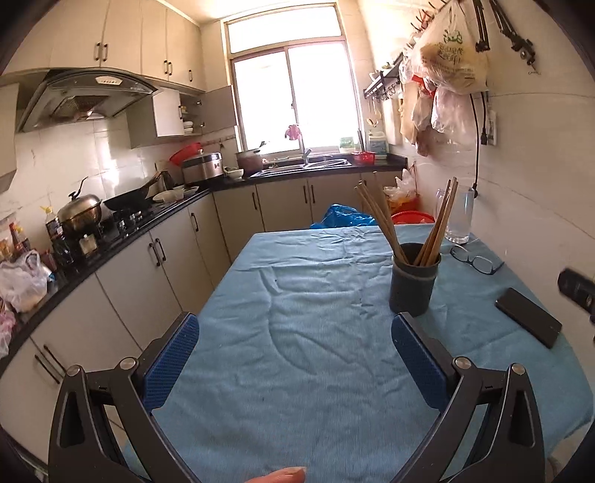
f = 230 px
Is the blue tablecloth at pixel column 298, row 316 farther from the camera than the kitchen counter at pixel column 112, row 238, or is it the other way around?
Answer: The kitchen counter.
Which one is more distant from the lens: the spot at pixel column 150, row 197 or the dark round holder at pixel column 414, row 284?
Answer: The spot at pixel column 150, row 197.
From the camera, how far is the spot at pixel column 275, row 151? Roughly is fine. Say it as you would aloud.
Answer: Two hundred four centimetres.
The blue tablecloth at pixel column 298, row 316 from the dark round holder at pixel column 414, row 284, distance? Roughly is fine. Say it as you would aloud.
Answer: Twenty centimetres.
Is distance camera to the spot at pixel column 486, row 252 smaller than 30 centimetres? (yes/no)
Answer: No.
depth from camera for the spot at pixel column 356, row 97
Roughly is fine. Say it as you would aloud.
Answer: One hundred sixty-seven centimetres.
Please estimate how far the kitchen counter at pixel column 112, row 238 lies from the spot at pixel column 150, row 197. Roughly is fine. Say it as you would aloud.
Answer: Eighty-four centimetres.
